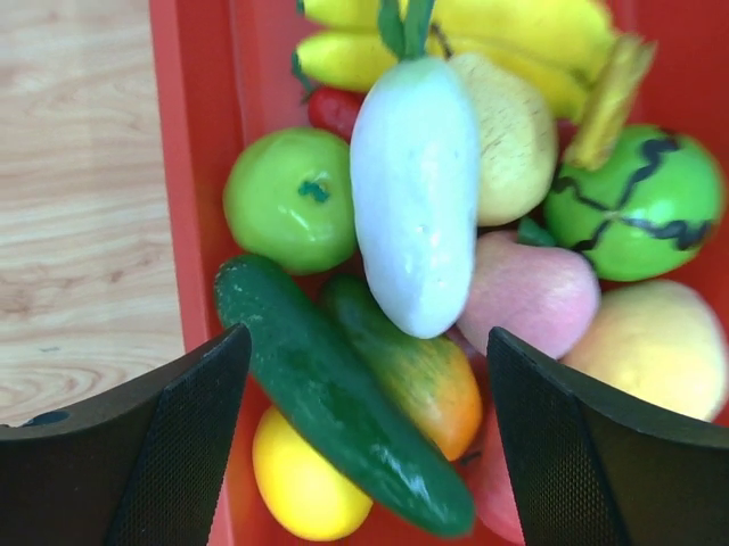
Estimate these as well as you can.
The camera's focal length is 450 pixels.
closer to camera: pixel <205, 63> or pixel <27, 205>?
pixel <205, 63>

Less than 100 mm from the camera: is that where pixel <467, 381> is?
no

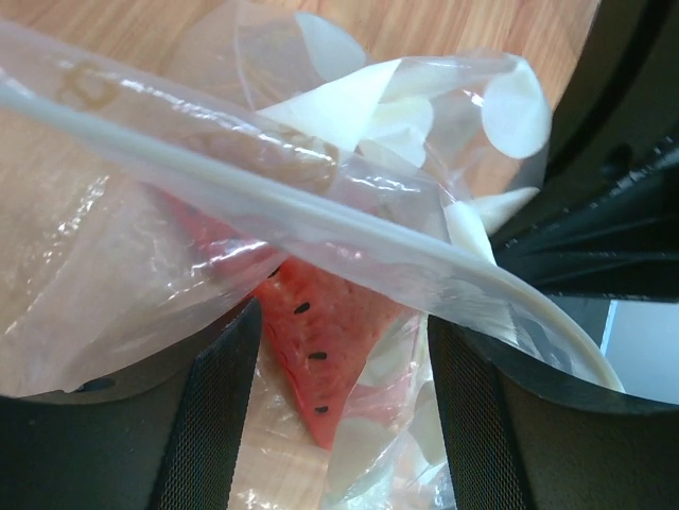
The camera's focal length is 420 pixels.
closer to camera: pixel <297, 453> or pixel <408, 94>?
pixel <408, 94>

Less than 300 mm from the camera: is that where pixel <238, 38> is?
yes

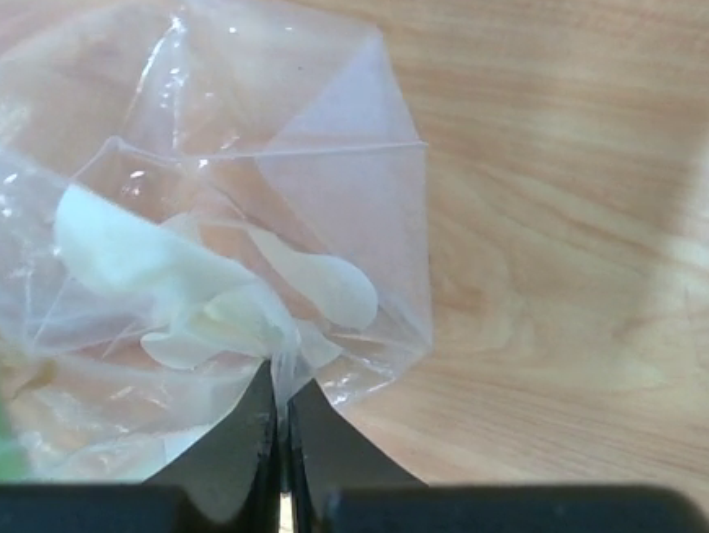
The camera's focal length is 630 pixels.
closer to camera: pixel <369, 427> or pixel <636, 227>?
pixel <636, 227>

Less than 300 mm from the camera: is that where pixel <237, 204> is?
yes

